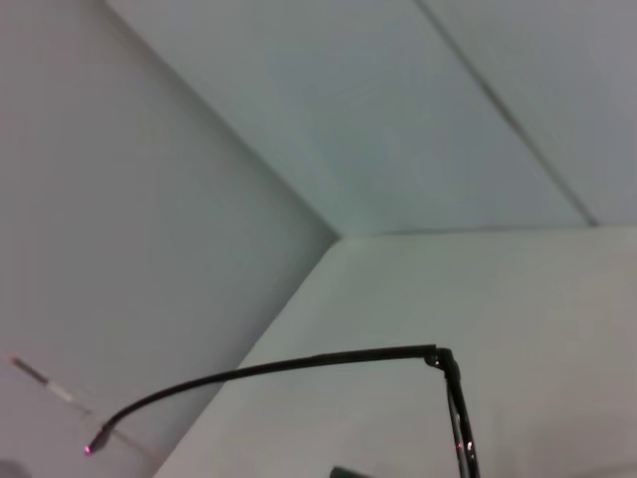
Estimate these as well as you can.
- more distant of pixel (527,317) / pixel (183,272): Pixel (183,272).
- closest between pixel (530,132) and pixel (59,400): Pixel (530,132).
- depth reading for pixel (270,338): 32.1 in.
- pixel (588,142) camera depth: 17.4 in.
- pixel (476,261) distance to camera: 24.0 in.
